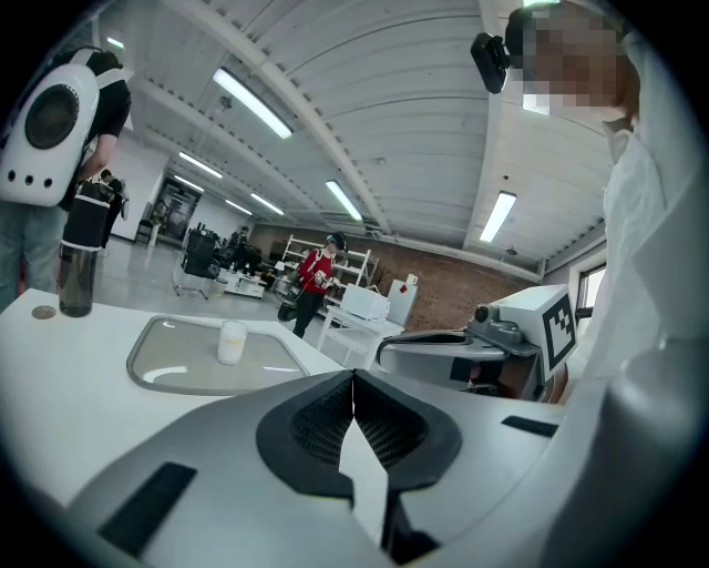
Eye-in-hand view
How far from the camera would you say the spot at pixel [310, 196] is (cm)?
416.4
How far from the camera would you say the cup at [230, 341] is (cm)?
28.2
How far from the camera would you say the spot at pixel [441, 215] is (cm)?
294.0
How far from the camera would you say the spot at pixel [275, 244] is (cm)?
488.3
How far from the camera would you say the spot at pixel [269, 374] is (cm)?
32.6
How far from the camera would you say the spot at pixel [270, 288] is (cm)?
447.8
